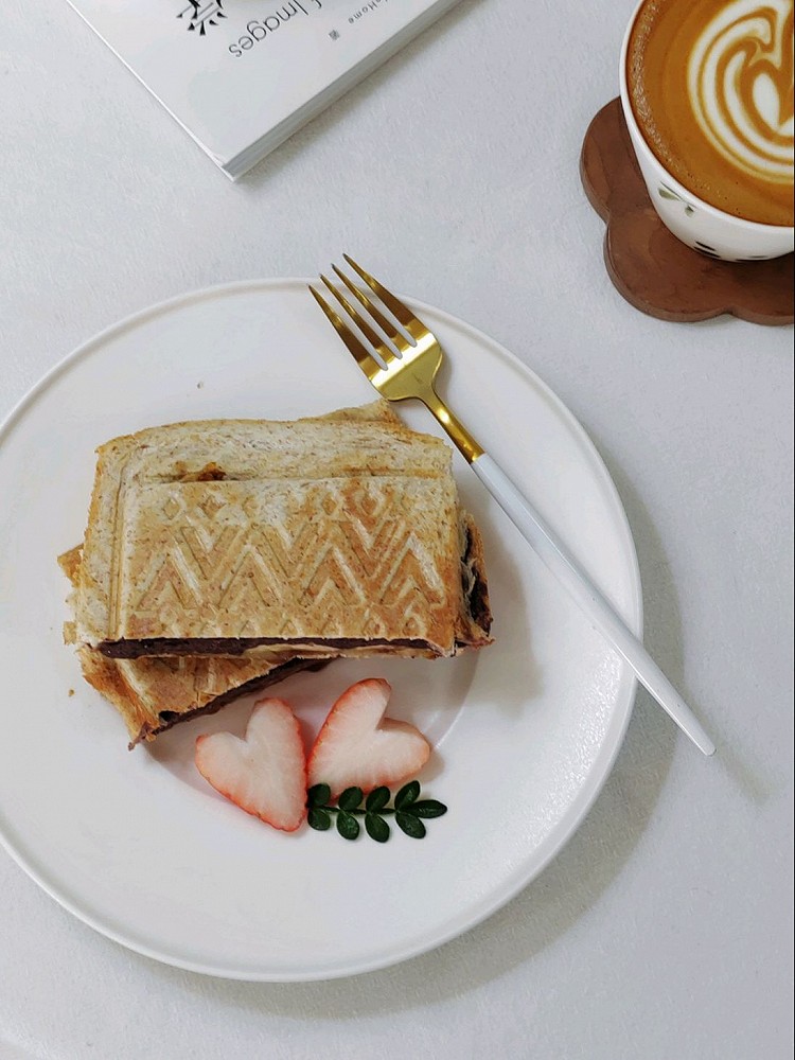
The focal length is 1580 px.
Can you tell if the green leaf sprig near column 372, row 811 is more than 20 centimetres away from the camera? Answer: yes
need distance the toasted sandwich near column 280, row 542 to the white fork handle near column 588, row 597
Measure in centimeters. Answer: Somewhere around 10.3 centimetres.
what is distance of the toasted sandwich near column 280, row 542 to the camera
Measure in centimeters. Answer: About 51.0 centimetres.
